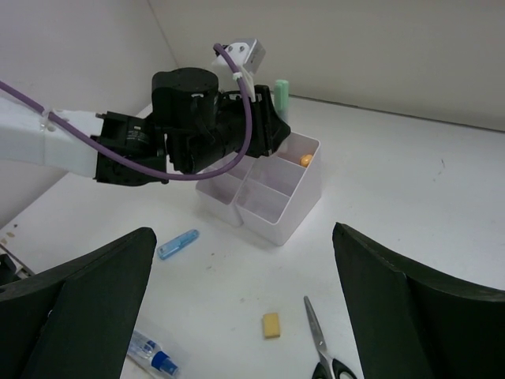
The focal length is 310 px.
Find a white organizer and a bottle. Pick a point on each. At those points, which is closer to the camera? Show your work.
White organizer: at (265, 193), depth ≈ 54.8 cm
Bottle: at (144, 350), depth ≈ 47.0 cm
Compare the depths: 47.0 < 54.8
Closer to the camera: bottle
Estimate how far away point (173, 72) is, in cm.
33.0
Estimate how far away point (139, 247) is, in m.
0.129
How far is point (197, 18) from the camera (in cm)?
86.5
